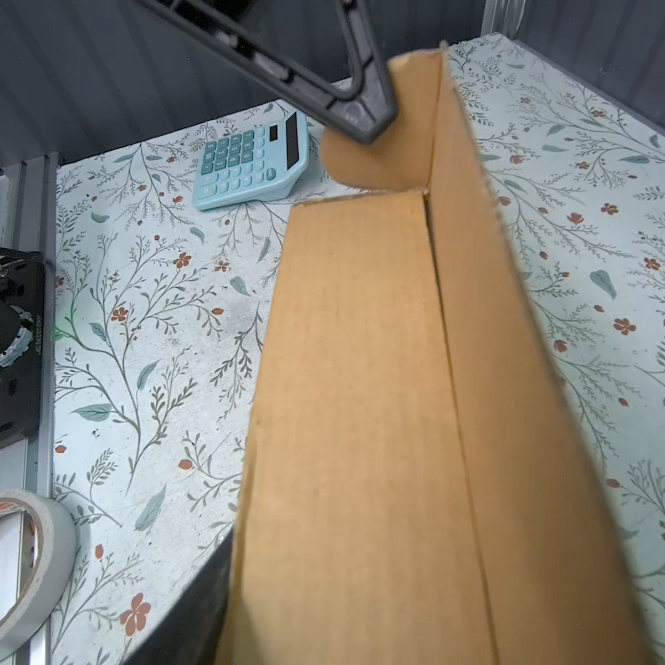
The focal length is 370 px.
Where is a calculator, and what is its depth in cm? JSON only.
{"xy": [254, 164], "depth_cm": 43.8}
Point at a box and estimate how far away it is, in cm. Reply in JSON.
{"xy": [428, 541], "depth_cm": 6.4}
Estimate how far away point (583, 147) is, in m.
0.448
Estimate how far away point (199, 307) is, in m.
0.361
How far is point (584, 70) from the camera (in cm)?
56.4
